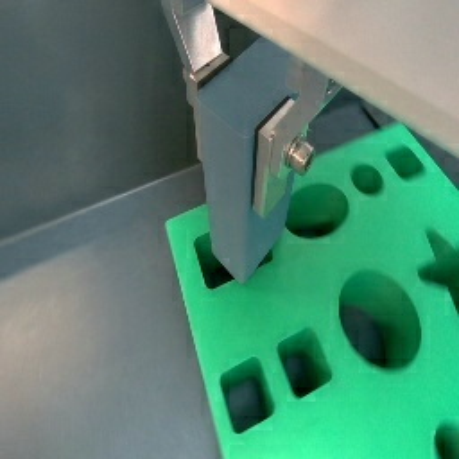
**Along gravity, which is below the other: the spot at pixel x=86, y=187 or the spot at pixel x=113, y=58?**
the spot at pixel x=86, y=187

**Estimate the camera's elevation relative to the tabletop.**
around 228 millimetres

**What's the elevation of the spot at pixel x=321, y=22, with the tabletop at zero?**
around 191 millimetres

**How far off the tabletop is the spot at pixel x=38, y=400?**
around 0 millimetres

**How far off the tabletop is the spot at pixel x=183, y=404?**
around 0 millimetres

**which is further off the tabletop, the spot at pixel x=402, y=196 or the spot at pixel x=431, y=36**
the spot at pixel x=431, y=36

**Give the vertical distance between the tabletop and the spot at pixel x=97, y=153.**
around 39 millimetres

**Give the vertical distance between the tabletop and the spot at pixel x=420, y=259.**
around 48 millimetres

